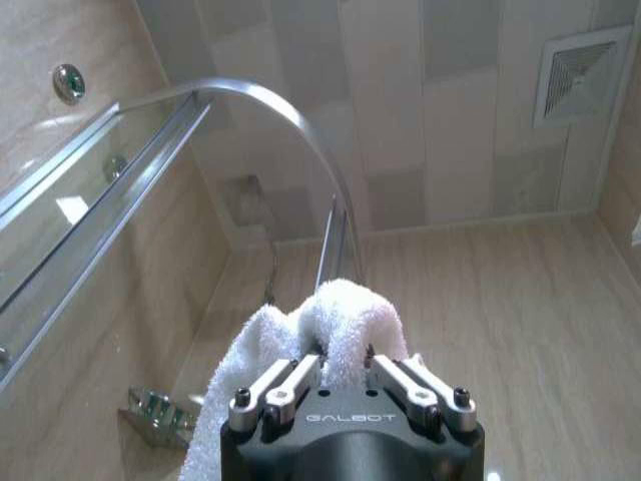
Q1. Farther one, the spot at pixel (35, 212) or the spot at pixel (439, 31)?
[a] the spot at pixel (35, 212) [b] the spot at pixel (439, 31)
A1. [b] the spot at pixel (439, 31)

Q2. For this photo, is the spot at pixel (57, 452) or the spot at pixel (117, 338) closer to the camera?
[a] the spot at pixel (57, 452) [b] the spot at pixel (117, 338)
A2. [a] the spot at pixel (57, 452)

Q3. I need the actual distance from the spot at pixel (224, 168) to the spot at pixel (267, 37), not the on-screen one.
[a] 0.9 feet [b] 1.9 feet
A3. [b] 1.9 feet

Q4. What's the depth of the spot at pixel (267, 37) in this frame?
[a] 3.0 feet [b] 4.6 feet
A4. [b] 4.6 feet

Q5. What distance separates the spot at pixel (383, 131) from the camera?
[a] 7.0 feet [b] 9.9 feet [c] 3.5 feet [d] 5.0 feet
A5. [d] 5.0 feet

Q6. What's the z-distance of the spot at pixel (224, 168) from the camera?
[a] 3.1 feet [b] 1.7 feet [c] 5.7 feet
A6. [c] 5.7 feet

